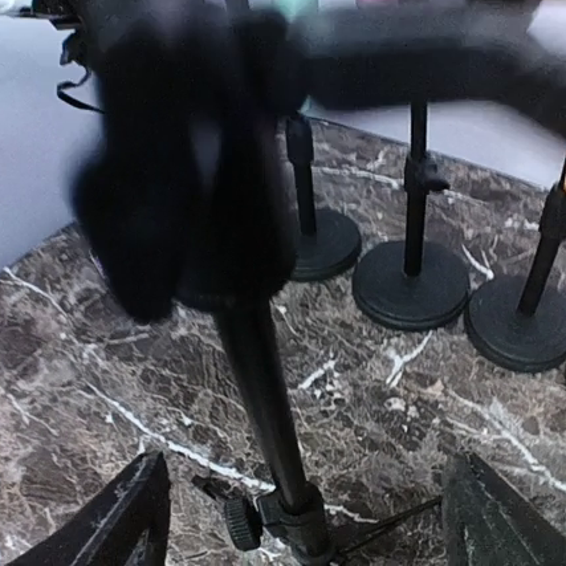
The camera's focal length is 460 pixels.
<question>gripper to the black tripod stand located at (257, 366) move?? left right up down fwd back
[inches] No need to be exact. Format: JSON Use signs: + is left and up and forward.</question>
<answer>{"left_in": 0, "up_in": 1, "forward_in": 0}</answer>
